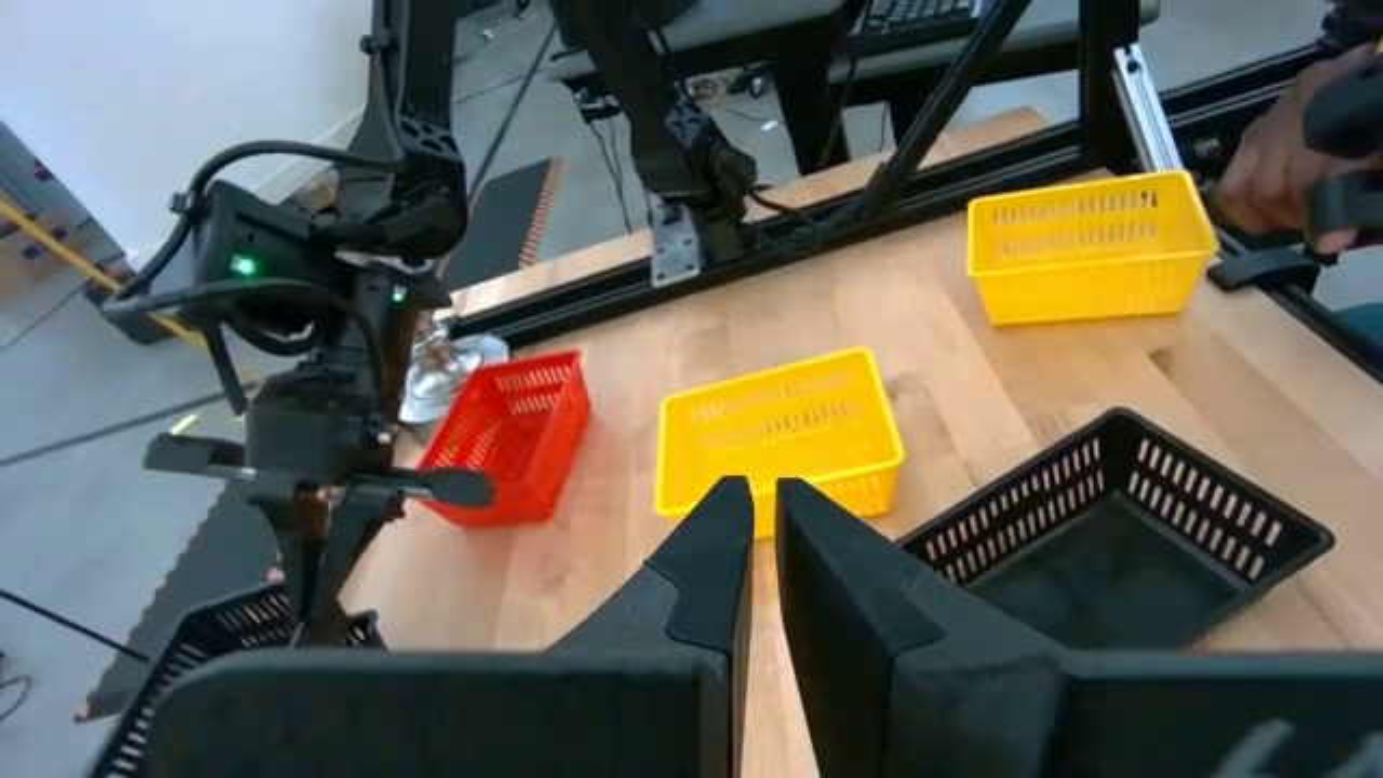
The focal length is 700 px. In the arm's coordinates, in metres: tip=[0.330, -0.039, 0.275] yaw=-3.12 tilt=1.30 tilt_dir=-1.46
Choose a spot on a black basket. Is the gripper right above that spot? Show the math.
Black basket: at (1120, 543)
Going straight down, the gripper lands: below the image
Gap right in the image ≈ 0.144 m
Gap up in the image ≈ 0.180 m
Image right, in the arm's axes = (cos(yaw), sin(yaw)) = (cos(-3.12), sin(-3.12)) = (-1.000, -0.022)
Image up, in the arm's axes = (-sin(yaw), cos(yaw)) = (0.022, -1.000)
Move = gap right × image right + gap up × image up = 0.144 × (-1.000, -0.022) + 0.180 × (0.022, -1.000) = (-0.140, -0.183) m
Target = tip + move = (0.330, -0.039) + (-0.140, -0.183) = (0.190, -0.222) m
Length of the move = √((-0.140)² + (-0.183)²) = 0.230 m
Lined up (within 0.02 m)? 0.230 ≥ 0.02, so no
